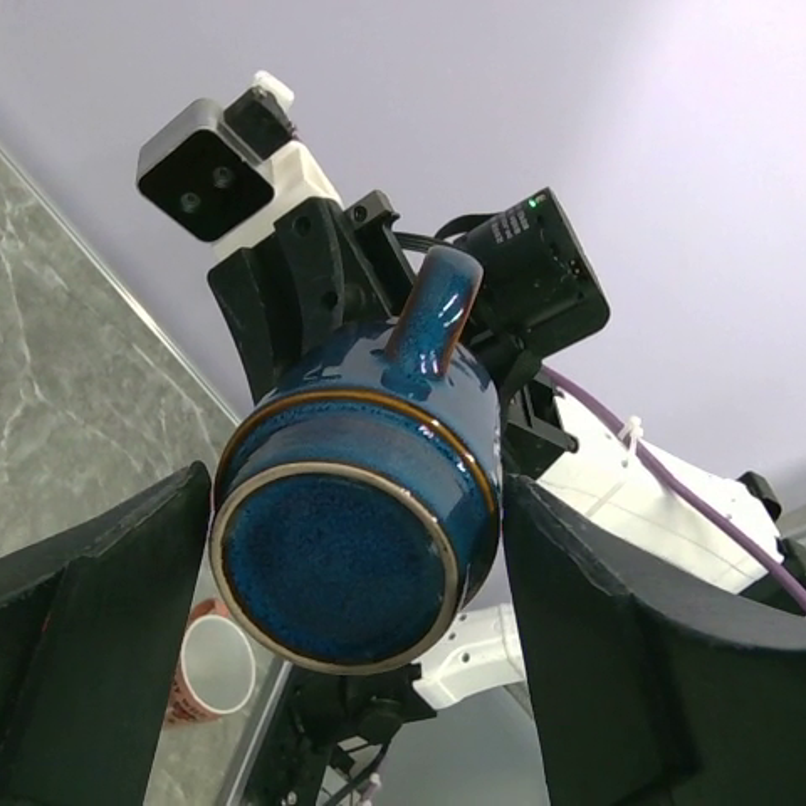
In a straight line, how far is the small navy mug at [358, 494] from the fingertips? I estimate 3 cm.
